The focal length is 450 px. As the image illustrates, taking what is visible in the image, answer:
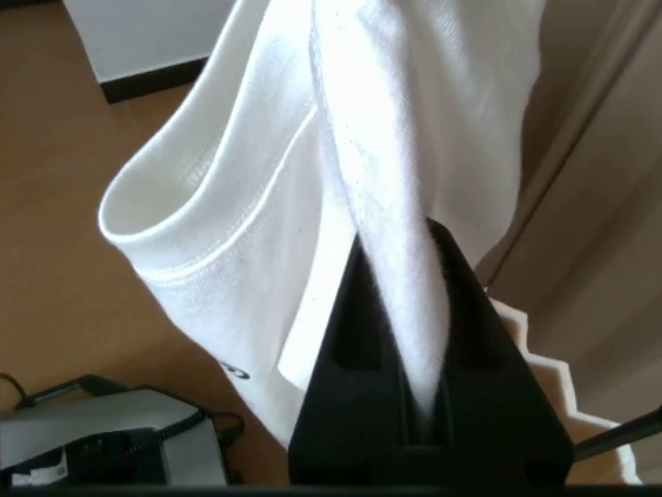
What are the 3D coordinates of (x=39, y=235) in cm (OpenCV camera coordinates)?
(-86.0, -3.8, 137.6)

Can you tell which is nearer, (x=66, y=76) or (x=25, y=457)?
(x=25, y=457)

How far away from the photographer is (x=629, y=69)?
0.67m

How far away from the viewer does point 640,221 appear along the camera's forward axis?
30.35 inches

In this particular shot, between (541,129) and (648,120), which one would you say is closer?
(648,120)

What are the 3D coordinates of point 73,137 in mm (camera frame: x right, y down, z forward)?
(-876, -380, 1580)

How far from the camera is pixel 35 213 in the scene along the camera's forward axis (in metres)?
1.42

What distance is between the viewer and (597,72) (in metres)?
0.72

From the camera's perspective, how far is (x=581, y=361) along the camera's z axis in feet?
3.61

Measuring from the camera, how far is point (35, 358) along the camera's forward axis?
1.19m

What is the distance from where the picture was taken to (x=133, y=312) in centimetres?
125.5

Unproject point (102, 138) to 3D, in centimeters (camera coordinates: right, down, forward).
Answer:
(-77.9, -37.7, 158.1)

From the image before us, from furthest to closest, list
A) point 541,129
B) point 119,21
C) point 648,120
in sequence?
point 119,21
point 541,129
point 648,120

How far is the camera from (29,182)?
4.835ft

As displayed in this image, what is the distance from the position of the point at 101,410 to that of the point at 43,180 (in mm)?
921

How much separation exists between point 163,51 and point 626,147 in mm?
1558

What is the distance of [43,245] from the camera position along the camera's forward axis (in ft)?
4.46

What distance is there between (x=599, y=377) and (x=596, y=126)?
65.6cm

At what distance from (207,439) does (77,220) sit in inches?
34.81

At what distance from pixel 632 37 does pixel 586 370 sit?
818 millimetres

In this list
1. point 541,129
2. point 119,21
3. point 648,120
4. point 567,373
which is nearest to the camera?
point 648,120

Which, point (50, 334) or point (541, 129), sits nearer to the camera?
point (541, 129)

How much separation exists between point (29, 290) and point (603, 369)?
1535 millimetres
